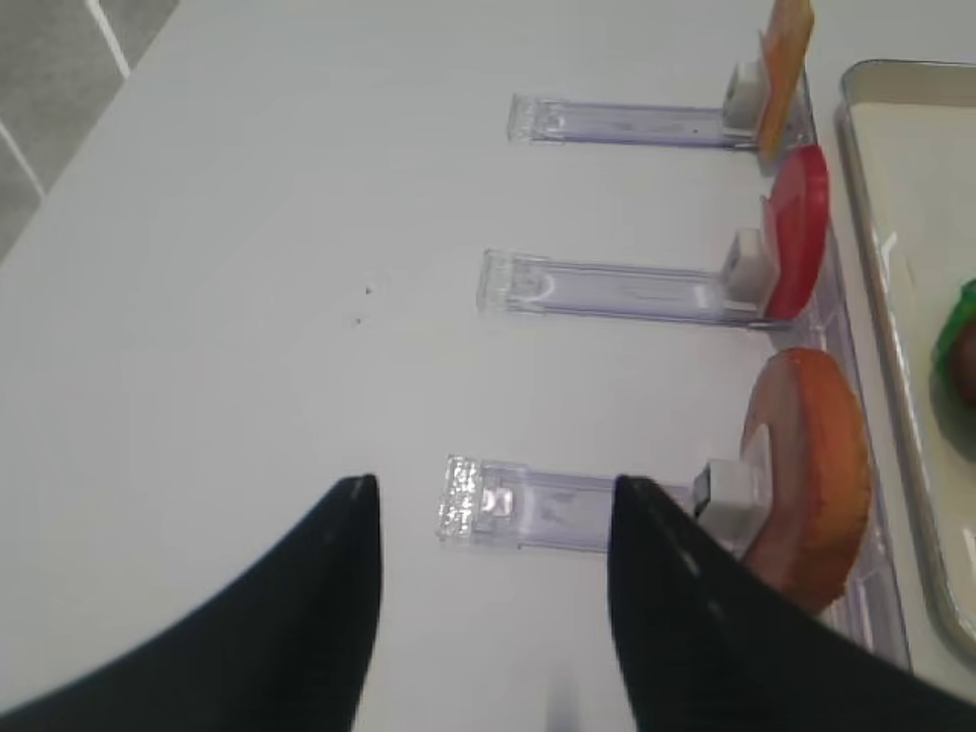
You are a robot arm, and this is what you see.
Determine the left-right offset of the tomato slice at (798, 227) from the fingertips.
Right 14.0 centimetres
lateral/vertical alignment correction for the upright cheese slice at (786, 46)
Right 16.2 centimetres, then up 6.5 centimetres
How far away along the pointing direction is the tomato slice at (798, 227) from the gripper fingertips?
22.7 centimetres
